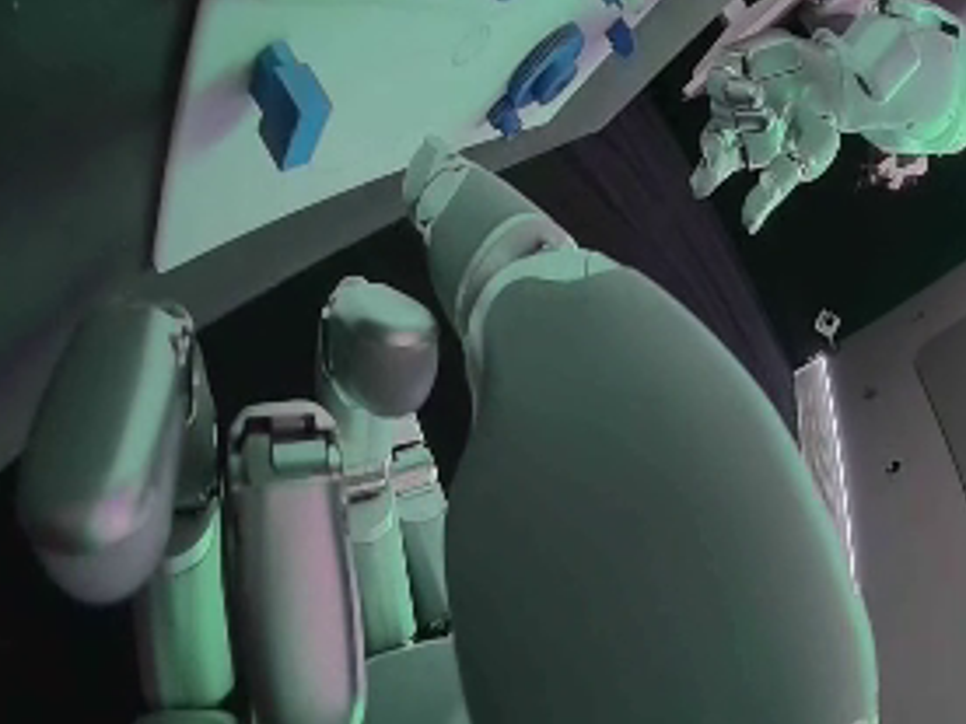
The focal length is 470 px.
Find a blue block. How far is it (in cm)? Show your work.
Position in the image: (288, 103)
Edge pixels: (263, 55), (313, 155)
Span in pixels = √((313 - 263)² + (155 - 55)²) = 112 px
True span ≈ 2.9 cm
Distance = focal length · true span / span in pixels = 470 · 2.9 / 112 = 12.2 cm
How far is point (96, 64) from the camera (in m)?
0.082
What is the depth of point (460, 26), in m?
0.189
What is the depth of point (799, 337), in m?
2.852
